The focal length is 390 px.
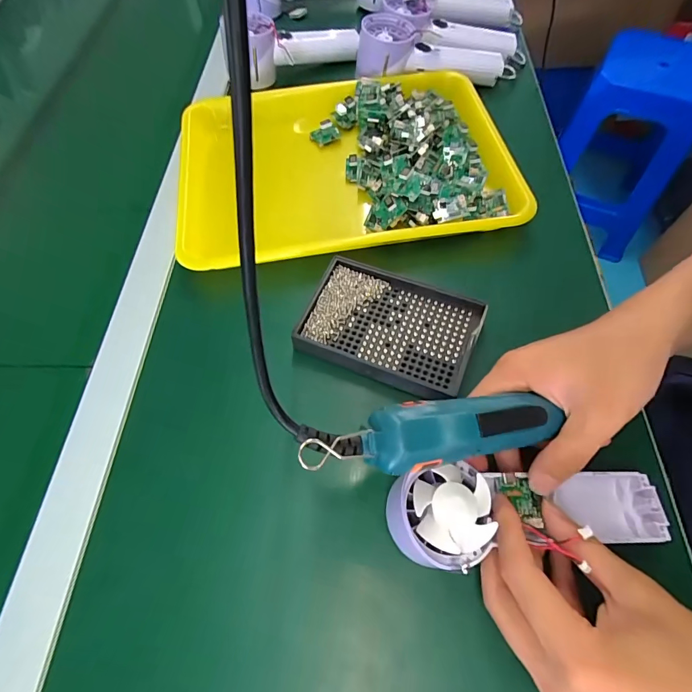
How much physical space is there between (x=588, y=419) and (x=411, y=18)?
1.610ft

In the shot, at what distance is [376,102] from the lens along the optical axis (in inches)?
17.06

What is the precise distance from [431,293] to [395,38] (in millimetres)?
335

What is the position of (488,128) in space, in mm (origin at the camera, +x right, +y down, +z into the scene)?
(150, -228, 414)

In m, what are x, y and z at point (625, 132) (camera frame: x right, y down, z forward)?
(0.838, -0.639, 1.178)

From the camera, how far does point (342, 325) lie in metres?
0.33

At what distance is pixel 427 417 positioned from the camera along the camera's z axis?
0.20 m

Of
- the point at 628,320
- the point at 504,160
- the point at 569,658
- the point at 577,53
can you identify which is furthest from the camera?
the point at 577,53

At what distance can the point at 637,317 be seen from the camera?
0.813 feet

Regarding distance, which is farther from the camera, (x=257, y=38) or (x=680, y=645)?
(x=257, y=38)

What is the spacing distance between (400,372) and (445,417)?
104mm

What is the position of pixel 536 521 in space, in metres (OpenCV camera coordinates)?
(0.116, 0.107, 0.239)

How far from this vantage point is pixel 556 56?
1175 mm

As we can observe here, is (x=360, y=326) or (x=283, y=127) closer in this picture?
(x=360, y=326)

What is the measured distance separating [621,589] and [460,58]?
544 millimetres

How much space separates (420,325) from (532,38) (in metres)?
1.29

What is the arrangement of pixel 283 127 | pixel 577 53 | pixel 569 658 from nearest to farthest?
pixel 569 658
pixel 283 127
pixel 577 53

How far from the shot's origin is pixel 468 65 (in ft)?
1.56

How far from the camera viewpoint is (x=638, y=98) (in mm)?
928

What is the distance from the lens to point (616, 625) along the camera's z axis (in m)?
0.19

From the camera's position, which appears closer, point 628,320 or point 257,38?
point 628,320

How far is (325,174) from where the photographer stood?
0.42 m

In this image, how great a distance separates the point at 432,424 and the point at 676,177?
130.3 cm
